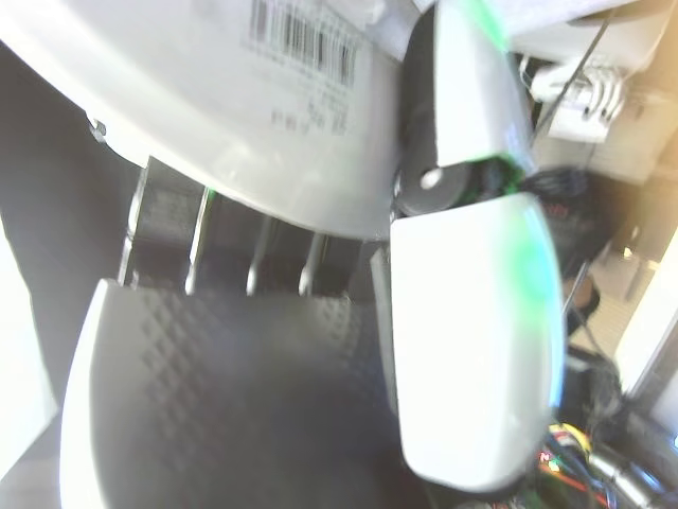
Find the distance between the surface at (x=609, y=41) and the camera. -> approximately 66.7 centimetres
Estimate, in the real 3D scene, the distance from the surface at (x=625, y=204) to the surface at (x=609, y=41). -> approximately 71.1 centimetres
How far is it from the surface at (x=561, y=32) over to the surface at (x=643, y=388)? -> approximately 69.6 centimetres
I wonder if the surface at (x=652, y=419) is further away from the camera than the surface at (x=599, y=82). Write 1 for yes and 0 for no. -> 0
What's the range from the camera to the surface at (x=5, y=223)? -> approximately 50.6 centimetres
